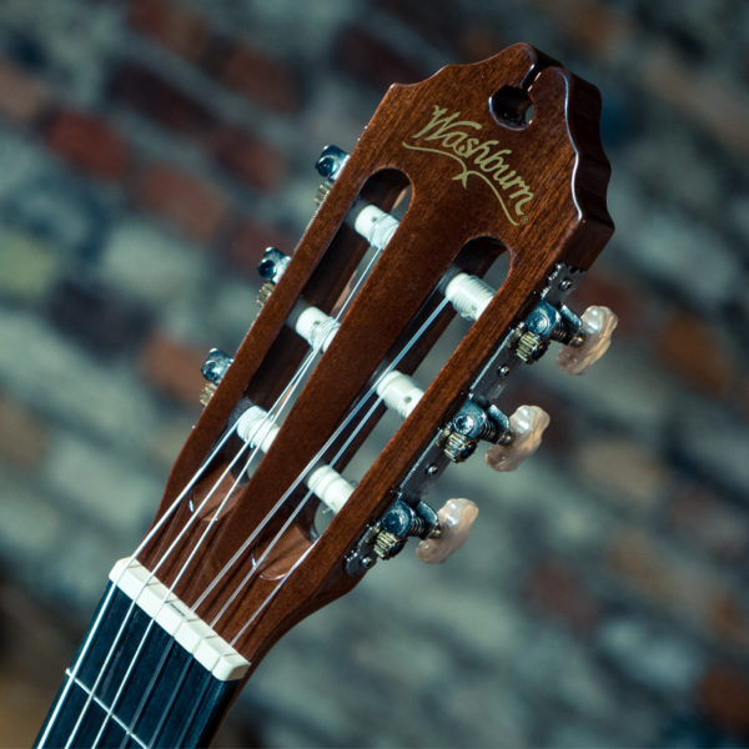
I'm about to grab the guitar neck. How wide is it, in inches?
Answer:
Just about 2.1 inches.
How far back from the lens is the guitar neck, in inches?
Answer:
Its depth is about 20.4 inches.
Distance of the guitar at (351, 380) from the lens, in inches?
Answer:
Close to 19.2 inches.
